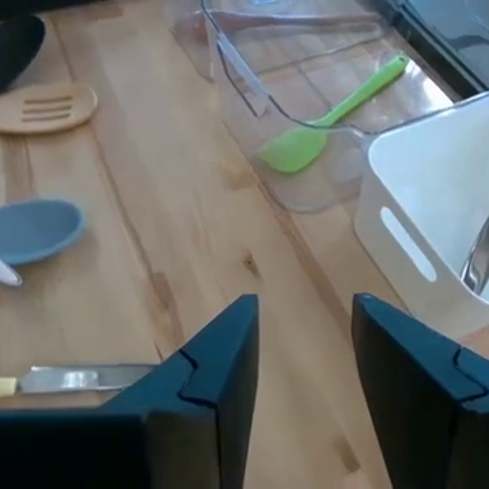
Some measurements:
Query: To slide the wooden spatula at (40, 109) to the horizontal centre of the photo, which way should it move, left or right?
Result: right
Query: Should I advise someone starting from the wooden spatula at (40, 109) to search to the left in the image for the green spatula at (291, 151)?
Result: no
